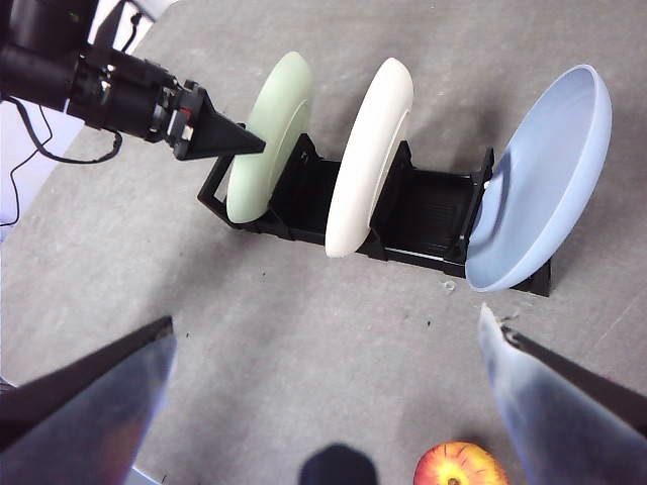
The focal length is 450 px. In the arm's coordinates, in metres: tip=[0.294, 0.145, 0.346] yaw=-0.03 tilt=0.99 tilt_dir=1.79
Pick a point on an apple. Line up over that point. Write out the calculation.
Apple: pixel (460, 468)
Going straight down, the gripper lands at: (451, 457)
Error right in the image ≈ 0.006 m
Error up in the image ≈ -0.007 m
Image right, in the arm's axes = (cos(yaw), sin(yaw)) = (cos(-0.03), sin(-0.03)) = (1.000, -0.030)
Image up, in the arm's axes = (-sin(yaw), cos(yaw)) = (0.030, 1.000)
Move = error right * image right + error up * image up = 0.006 * (1.000, -0.030) + (-0.007) * (0.030, 1.000) = (0.006, -0.007) m
Target = tip + move = (0.294, 0.145) + (0.006, -0.007) = (0.300, 0.138) m
Distance to move = sqrt(0.006^2 + (-0.007)^2) = 0.009 m
Lined up before moving (within 0.02 m)? 0.009 < 0.02, so yes
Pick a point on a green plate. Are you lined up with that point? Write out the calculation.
Green plate: pixel (271, 132)
Going straight down, the gripper lands at: (451, 457)
Error right in the image ≈ -0.120 m
Error up in the image ≈ 0.278 m
Image right, in the arm's axes = (cos(yaw), sin(yaw)) = (cos(-0.03), sin(-0.03)) = (1.000, -0.030)
Image up, in the arm's axes = (-sin(yaw), cos(yaw)) = (0.030, 1.000)
Move = error right * image right + error up * image up = -0.120 * (1.000, -0.030) + 0.278 * (0.030, 1.000) = (-0.112, 0.282) m
Target = tip + move = (0.294, 0.145) + (-0.112, 0.282) = (0.182, 0.427) m
Distance to move = sqrt((-0.112)^2 + 0.282^2) = 0.303 m
Lined up (within 0.02 m)? 0.303 >= 0.02, so no
